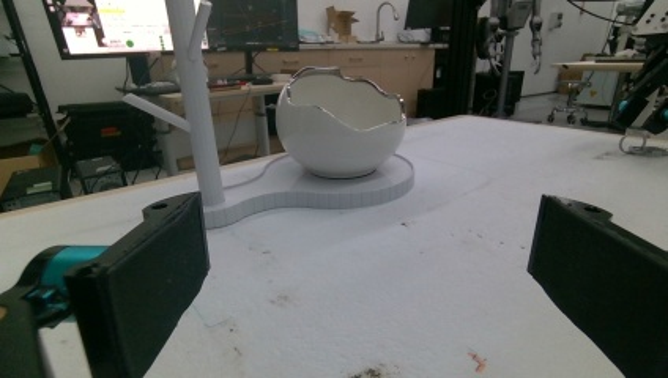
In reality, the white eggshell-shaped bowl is 124 mm wide.
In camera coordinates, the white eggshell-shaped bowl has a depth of 310 mm.
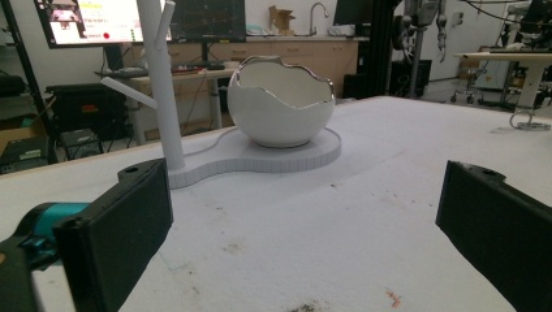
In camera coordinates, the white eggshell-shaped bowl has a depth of 311 mm.
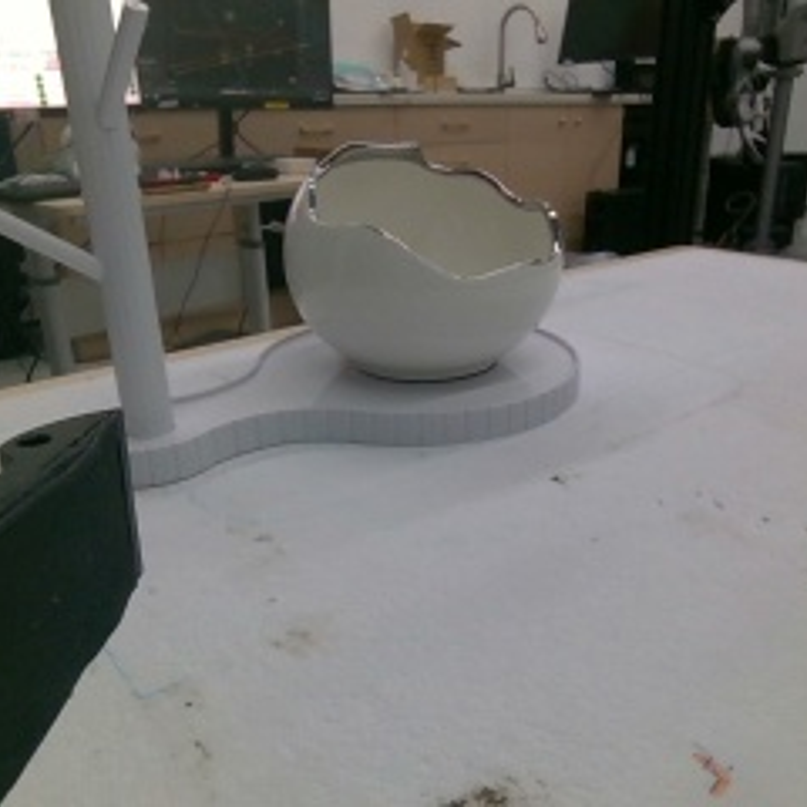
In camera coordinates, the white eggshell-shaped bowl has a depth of 312 mm.
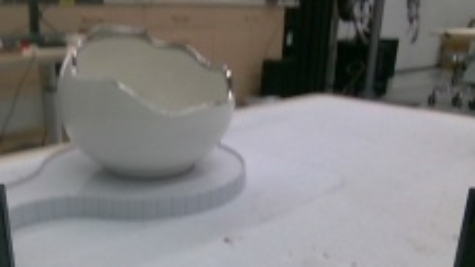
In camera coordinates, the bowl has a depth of 304 mm.
